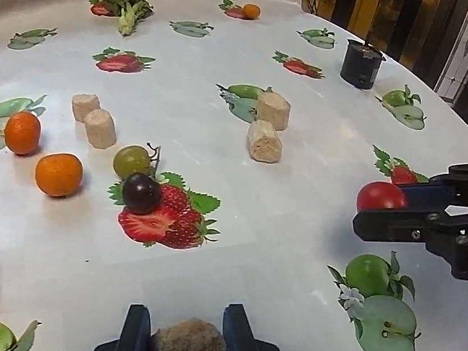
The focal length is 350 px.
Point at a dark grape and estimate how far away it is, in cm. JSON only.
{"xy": [141, 194], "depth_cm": 23.1}
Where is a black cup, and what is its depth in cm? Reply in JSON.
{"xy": [362, 62], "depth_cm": 42.8}
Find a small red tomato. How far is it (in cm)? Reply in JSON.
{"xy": [378, 194], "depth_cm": 18.2}
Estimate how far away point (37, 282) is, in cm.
19.9
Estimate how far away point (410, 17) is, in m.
1.075
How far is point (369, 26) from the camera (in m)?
1.135
